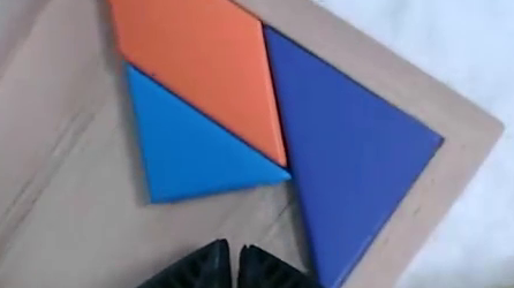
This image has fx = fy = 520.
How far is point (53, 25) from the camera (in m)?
0.133
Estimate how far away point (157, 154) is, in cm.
12.8
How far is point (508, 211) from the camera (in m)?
0.126
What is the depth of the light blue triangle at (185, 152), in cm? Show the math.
Real span ≈ 2.5 cm
Edges: (152, 202), (209, 118)
Span in the image = √((209 − 152)² + (202 − 118)²) = 102 px
Distance = focal length × real span ÷ span in the image = 520 × 2.5 ÷ 102 = 12.7 cm
